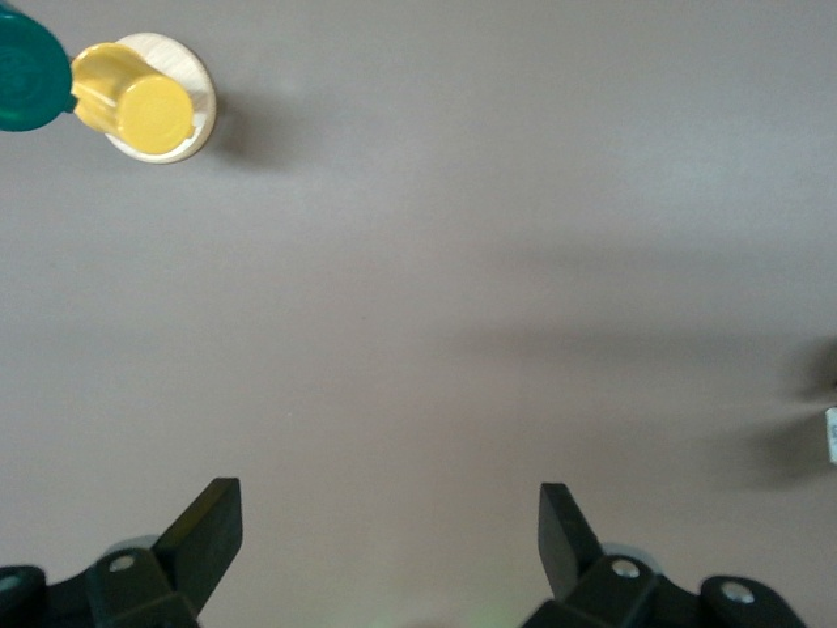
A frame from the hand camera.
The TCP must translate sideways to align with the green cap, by 213 millimetres to the left.
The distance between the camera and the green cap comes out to 290 millimetres.
